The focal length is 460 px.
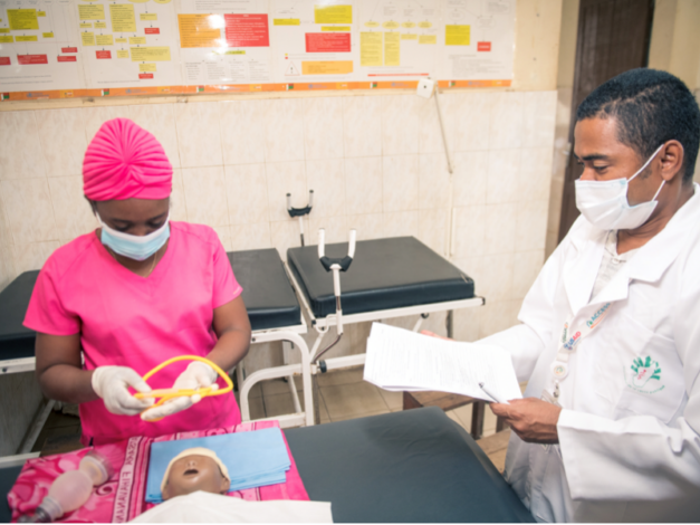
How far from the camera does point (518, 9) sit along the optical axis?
2654mm

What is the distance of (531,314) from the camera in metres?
1.31

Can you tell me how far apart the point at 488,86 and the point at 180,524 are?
271 centimetres

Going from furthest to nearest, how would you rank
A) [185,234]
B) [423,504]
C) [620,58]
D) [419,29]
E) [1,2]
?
[620,58] → [419,29] → [1,2] → [185,234] → [423,504]

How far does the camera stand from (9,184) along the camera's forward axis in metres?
2.25

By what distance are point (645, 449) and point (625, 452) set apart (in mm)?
38

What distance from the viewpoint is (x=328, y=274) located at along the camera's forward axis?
2172 mm

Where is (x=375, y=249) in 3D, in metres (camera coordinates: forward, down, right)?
(2.53, -0.07, 0.14)

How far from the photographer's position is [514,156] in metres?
2.89

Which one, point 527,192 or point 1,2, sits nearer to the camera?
point 1,2

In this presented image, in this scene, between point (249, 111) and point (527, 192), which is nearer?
point (249, 111)

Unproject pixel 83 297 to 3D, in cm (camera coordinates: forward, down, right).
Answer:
(105, 8, -61)

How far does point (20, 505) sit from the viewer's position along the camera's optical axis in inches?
32.0

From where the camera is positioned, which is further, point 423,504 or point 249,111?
point 249,111

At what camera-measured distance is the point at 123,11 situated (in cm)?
217

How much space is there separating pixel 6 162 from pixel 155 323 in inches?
69.7

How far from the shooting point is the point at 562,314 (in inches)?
47.6

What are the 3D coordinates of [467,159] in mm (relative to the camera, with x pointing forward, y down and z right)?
(2813, -629, 713)

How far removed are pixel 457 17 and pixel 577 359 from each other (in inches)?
86.2

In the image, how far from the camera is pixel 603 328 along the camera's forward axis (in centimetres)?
103

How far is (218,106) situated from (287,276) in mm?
964

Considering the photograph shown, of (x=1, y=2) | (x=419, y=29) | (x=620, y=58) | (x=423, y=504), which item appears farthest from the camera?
(x=620, y=58)

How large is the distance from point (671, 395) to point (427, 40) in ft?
7.39
